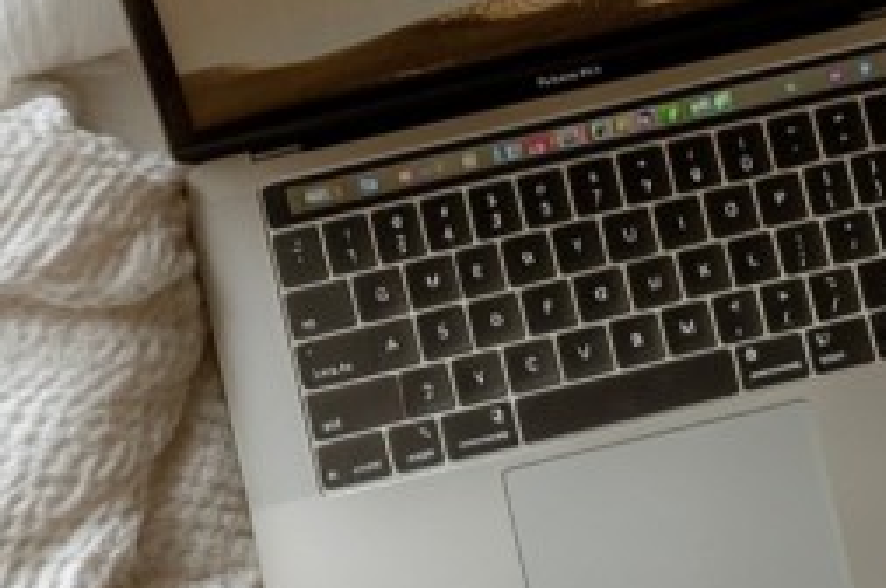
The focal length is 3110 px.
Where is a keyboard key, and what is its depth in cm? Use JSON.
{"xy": [628, 397], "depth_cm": 124.4}
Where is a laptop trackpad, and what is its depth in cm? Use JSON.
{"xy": [684, 561], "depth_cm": 124.2}
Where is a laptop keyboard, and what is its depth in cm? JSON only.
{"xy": [621, 264], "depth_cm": 124.6}
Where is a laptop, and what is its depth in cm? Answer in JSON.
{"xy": [621, 260], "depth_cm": 124.6}
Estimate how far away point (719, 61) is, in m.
1.253
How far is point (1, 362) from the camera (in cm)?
119.3
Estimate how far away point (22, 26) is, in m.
1.220
